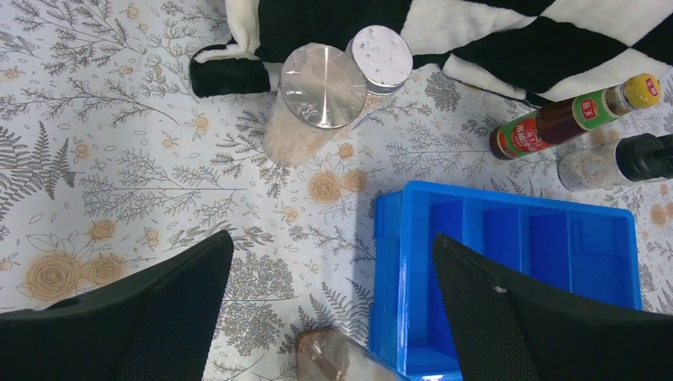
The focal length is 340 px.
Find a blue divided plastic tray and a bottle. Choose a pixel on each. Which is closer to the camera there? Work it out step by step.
Blue divided plastic tray: at (562, 241), depth ~ 44.4 cm
Bottle: at (575, 115), depth ~ 37.9 cm
Comparison: 37.9 < 44.4
Answer: bottle
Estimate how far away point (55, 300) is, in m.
0.312
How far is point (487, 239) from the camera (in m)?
0.459
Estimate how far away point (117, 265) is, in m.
0.331
